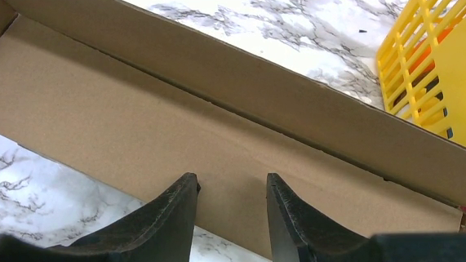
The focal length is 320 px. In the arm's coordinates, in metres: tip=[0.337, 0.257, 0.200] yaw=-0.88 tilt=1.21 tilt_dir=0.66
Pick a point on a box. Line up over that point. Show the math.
Box: pixel (123, 95)
Where the gripper would land: (229, 184)
Error right in the image ≈ -0.053 m
Error up in the image ≈ 0.043 m
Image right, in the arm's axes = (cos(yaw), sin(yaw)) = (cos(-0.88), sin(-0.88)) = (0.637, -0.771)
Image up, in the arm's axes = (-sin(yaw), cos(yaw)) = (0.771, 0.637)
Move = error right × image right + error up × image up = -0.053 × (0.637, -0.771) + 0.043 × (0.771, 0.637) = (-0.001, 0.068) m
New position = tip + move = (0.337, 0.257) + (-0.001, 0.068) = (0.336, 0.325) m
Length of the move = √((-0.001)² + 0.068²) = 0.068 m
Lined up to begin with (within 0.02 m)? 0.068 ≥ 0.02, so no
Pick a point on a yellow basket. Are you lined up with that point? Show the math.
Yellow basket: pixel (439, 58)
Where the gripper would land: (229, 184)
Error right in the image ≈ 0.179 m
Error up in the image ≈ 0.121 m
Image right, in the arm's axes = (cos(yaw), sin(yaw)) = (cos(-0.88), sin(-0.88)) = (0.637, -0.771)
Image up, in the arm's axes = (-sin(yaw), cos(yaw)) = (0.771, 0.637)
Move = error right × image right + error up × image up = 0.179 × (0.637, -0.771) + 0.121 × (0.771, 0.637) = (0.207, -0.061) m
New position = tip + move = (0.337, 0.257) + (0.207, -0.061) = (0.544, 0.196) m
Length of the move = √(0.207² + (-0.061)²) = 0.216 m
Lined up (within 0.02 m)? 0.216 ≥ 0.02, so no
